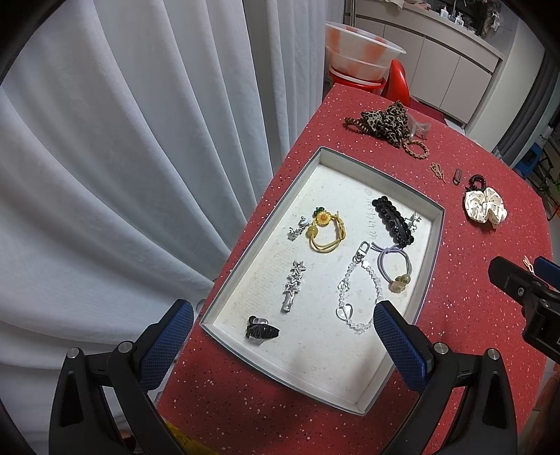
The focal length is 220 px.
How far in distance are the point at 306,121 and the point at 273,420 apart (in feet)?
3.293

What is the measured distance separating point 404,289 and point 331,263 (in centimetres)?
10.1

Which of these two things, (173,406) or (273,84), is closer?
(173,406)

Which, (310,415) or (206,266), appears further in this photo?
(206,266)

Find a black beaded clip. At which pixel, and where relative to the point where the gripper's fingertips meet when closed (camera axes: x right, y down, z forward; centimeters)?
(392, 221), offset (15.0, -5.9, 13.5)

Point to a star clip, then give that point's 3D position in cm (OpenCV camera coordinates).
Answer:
(292,291), at (1.3, 6.1, 24.9)

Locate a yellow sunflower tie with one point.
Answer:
(326, 229)

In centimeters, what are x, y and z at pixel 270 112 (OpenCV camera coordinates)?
(-3.8, -40.8, 61.3)

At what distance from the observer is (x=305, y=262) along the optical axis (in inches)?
10.30

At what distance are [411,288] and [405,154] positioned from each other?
0.810 feet

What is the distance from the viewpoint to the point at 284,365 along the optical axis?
216 millimetres

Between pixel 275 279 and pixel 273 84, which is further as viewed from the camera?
pixel 273 84

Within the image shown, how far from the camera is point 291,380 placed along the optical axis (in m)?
0.202

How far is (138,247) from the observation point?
32.4 cm

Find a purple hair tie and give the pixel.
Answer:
[394,268]

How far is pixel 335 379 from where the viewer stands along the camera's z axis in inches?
8.05

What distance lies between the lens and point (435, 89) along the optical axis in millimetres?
1013

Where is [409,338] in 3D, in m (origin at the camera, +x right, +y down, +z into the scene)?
(0.053, 0.042, 0.072)

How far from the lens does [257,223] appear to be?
0.292 metres

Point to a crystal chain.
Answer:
[354, 291]

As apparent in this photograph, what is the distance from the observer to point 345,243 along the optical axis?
267 mm

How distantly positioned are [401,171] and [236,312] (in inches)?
13.18
